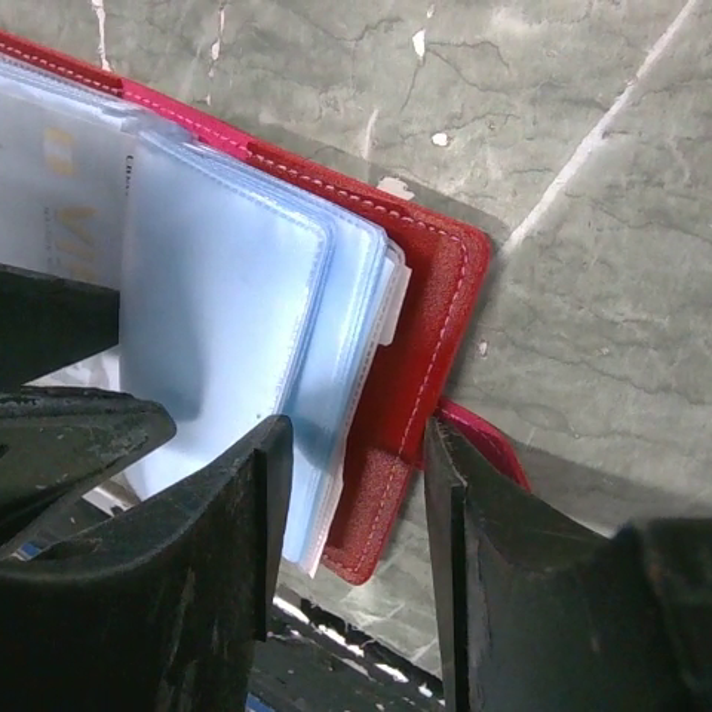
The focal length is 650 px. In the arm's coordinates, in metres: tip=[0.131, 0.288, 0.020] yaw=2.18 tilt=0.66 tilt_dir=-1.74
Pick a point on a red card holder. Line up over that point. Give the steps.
Red card holder: at (447, 251)
Spot straight below the gripper: (357, 433)
Gap right in the image: about 0.017 m
Gap up in the image: about 0.043 m
Image right, in the arm's axes = (cos(yaw), sin(yaw)) = (cos(2.18), sin(2.18)) = (-0.572, 0.820)
Image up, in the arm's axes = (-sin(yaw), cos(yaw)) = (-0.820, -0.572)
Move = gap right * image right + gap up * image up = 0.017 * (-0.572, 0.820) + 0.043 * (-0.820, -0.572) = (-0.045, -0.011) m
Target = tip + move = (0.131, 0.288) + (-0.045, -0.011) = (0.086, 0.277) m
Distance to move = sqrt((-0.045)^2 + (-0.011)^2) = 0.046 m
Already lined up (within 0.02 m)? 0.046 >= 0.02, so no
